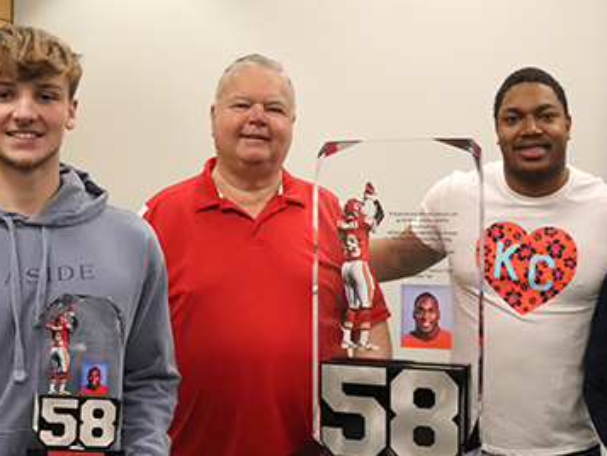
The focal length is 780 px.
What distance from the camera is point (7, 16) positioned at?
4436 millimetres

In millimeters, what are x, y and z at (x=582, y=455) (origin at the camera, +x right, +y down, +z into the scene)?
(704, 573, 1907)

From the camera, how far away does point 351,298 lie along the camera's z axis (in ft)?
4.59

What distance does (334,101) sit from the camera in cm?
371

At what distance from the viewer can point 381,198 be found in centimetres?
141

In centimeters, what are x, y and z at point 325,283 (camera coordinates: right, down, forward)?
(4, 10, 142)

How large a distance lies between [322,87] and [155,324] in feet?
8.11

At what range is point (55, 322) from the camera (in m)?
1.24

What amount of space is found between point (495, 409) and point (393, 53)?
2.07 m

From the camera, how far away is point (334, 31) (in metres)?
3.70

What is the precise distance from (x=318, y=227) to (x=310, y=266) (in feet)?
1.53

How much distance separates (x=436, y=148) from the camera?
1.36 meters

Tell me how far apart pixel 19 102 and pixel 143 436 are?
60 cm

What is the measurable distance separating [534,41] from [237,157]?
190 centimetres

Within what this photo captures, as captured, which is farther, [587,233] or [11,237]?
[587,233]

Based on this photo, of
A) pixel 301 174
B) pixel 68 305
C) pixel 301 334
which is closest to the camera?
pixel 68 305

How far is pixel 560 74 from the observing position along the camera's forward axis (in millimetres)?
3266

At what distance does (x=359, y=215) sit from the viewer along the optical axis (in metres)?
1.41

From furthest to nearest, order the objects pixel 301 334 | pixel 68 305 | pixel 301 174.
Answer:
pixel 301 174, pixel 301 334, pixel 68 305

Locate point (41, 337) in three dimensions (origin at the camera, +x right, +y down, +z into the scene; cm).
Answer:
(-41, 17, 125)

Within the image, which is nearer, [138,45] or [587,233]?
[587,233]

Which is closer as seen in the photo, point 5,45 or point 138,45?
point 5,45

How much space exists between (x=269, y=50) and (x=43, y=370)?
2.81 m
